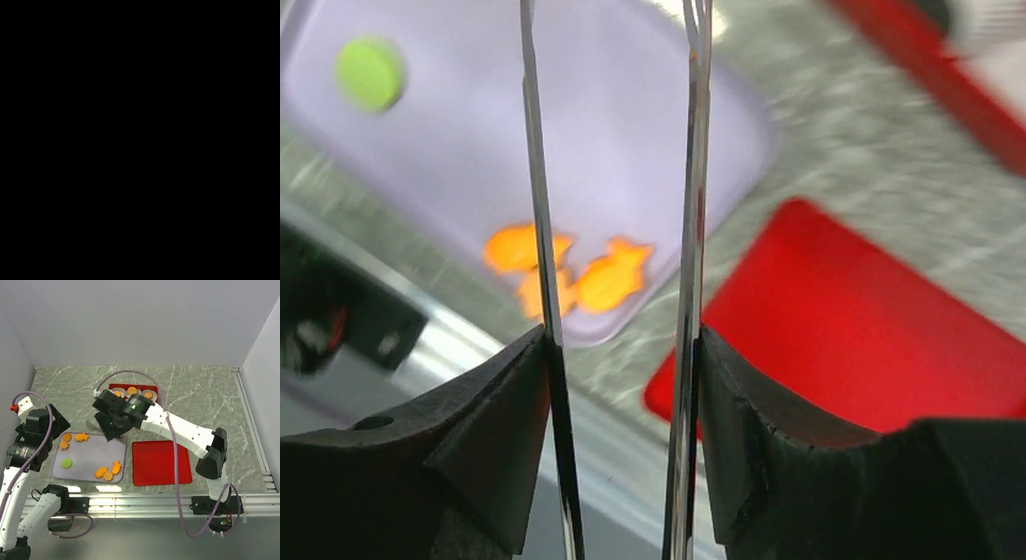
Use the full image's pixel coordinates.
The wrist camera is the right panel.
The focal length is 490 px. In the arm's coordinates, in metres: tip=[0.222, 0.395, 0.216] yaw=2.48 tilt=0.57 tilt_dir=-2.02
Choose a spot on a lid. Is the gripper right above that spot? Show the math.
Lid: at (853, 317)
Where the gripper would land: (676, 214)
Gap right in the image: about 0.128 m
Gap up in the image: about -0.073 m
Image right, in the arm's axes = (cos(yaw), sin(yaw)) = (cos(2.48), sin(2.48)) = (-0.789, 0.614)
Image up, in the arm's axes = (-sin(yaw), cos(yaw)) = (-0.614, -0.789)
Move = gap right * image right + gap up * image up = 0.128 * (-0.789, 0.614) + (-0.073) * (-0.614, -0.789) = (-0.056, 0.136) m
Target = tip + move = (0.222, 0.395) + (-0.056, 0.136) = (0.166, 0.531) m
Length of the move = sqrt((-0.056)^2 + 0.136^2) = 0.147 m
Lined up (within 0.02 m)? 0.147 >= 0.02, so no
